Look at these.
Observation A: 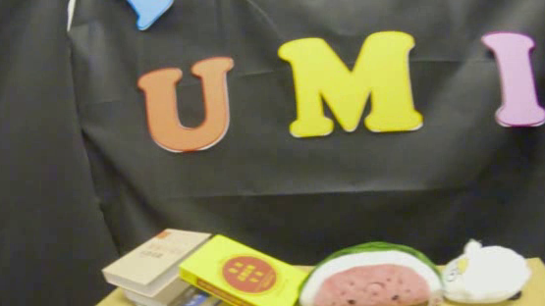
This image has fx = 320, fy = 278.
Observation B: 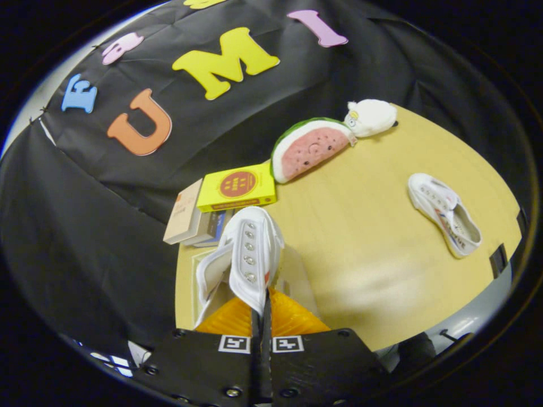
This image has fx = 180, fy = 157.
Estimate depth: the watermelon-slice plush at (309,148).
The watermelon-slice plush at (309,148) appears at a camera distance of 509 millimeters.
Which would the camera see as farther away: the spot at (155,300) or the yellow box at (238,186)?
In this photo, of the spot at (155,300) and the yellow box at (238,186), the more distant one is the spot at (155,300).
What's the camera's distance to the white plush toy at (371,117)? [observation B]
Seen from the camera, the white plush toy at (371,117) lies at a depth of 444 millimeters.
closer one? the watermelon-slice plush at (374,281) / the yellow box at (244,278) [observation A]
The nearer to the camera, of the watermelon-slice plush at (374,281) and the yellow box at (244,278), is the watermelon-slice plush.
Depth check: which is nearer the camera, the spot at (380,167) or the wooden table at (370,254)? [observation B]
Looking at the spot at (380,167) and the wooden table at (370,254), the camera sits closer to the wooden table at (370,254).
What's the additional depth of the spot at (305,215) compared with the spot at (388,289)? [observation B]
The spot at (305,215) is farther from the camera than the spot at (388,289) by 232 millimeters.
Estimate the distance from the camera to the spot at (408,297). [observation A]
In camera coordinates, the spot at (408,297) has a depth of 527 millimeters.
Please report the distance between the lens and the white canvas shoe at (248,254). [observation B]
The camera is separated from the white canvas shoe at (248,254) by 138 millimeters.
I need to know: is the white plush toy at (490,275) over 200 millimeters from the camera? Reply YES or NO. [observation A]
YES
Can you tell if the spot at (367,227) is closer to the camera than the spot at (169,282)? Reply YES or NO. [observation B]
YES
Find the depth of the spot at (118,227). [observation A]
Relative to the camera, the spot at (118,227) sits at a depth of 1044 millimeters.
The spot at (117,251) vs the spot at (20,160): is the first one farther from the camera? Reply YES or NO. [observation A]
YES
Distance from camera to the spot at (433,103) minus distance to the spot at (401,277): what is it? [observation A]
With the spot at (401,277) set to zero depth, the spot at (433,103) sits at 208 millimeters.
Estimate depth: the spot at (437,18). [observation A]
Seen from the camera, the spot at (437,18) lies at a depth of 703 millimeters.
